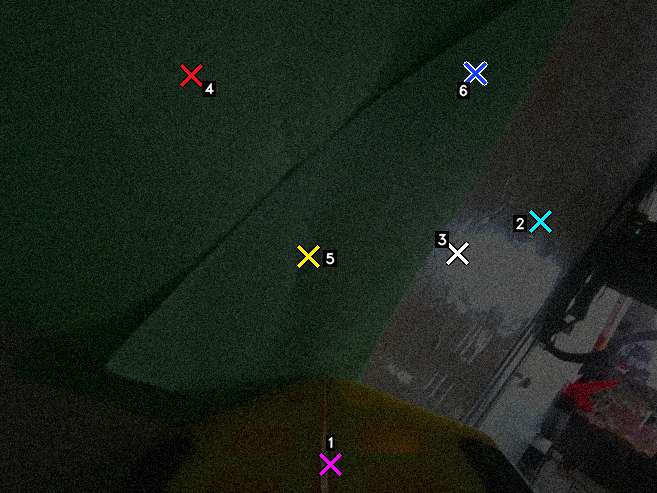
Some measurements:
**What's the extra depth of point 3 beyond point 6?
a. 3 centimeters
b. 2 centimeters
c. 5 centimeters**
c.

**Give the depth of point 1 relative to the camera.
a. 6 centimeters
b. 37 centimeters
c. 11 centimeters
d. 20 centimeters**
a.

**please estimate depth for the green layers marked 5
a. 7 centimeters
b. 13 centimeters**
a.

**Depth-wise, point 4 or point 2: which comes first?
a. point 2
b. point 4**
b.

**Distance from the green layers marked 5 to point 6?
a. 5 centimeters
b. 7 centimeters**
a.

